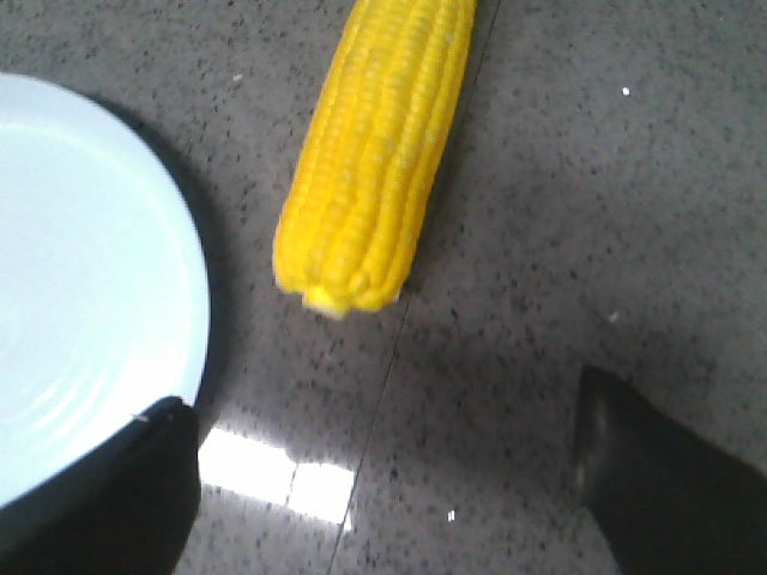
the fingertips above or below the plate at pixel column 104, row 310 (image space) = below
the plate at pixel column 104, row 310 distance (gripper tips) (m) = 0.158
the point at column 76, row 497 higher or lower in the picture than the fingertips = lower
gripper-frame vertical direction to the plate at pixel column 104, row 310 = down
